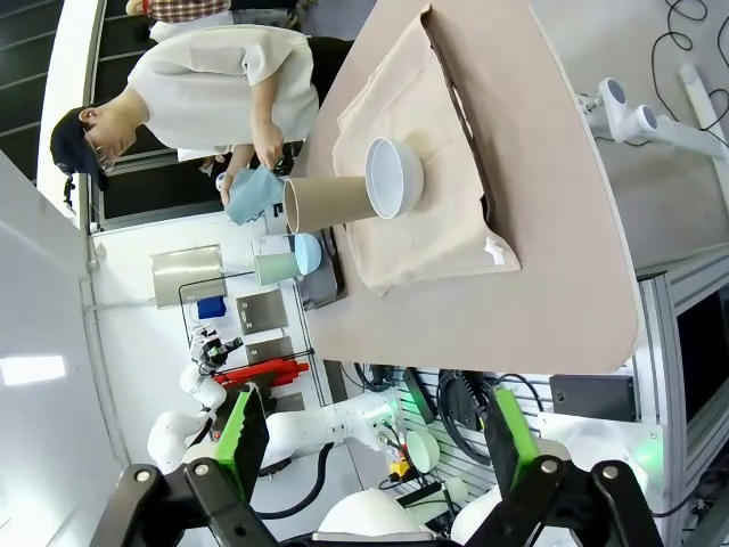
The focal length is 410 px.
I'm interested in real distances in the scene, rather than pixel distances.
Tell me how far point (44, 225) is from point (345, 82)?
3697 millimetres

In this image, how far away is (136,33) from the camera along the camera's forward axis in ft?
10.855

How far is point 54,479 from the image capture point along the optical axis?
7.230 feet

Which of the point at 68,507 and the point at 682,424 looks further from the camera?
the point at 68,507

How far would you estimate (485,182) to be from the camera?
43.1 centimetres

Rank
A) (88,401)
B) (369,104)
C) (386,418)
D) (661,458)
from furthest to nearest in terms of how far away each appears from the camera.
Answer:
1. (88,401)
2. (386,418)
3. (369,104)
4. (661,458)

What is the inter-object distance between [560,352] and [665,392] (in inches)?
6.86

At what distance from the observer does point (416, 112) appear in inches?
21.09

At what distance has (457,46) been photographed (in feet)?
1.427

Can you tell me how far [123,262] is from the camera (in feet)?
13.445

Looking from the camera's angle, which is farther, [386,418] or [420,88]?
[386,418]

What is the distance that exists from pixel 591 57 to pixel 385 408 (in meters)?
1.257

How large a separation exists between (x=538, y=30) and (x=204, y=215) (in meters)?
4.650

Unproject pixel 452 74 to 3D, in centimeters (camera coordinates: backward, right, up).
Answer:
(-45.8, 10.6, 25.7)

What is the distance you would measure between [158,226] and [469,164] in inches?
180.98

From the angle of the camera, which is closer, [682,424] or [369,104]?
[682,424]

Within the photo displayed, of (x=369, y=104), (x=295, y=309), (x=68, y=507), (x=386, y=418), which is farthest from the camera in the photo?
(x=295, y=309)

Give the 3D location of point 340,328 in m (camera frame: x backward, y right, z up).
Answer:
(-1.068, -0.070, -0.119)

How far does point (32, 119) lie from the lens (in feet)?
10.626

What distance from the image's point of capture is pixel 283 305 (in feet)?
15.405

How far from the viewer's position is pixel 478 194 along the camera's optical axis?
1.439 feet

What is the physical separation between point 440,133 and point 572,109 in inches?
7.96

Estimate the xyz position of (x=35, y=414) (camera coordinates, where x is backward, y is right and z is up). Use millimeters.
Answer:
(-2269, -2487, -985)
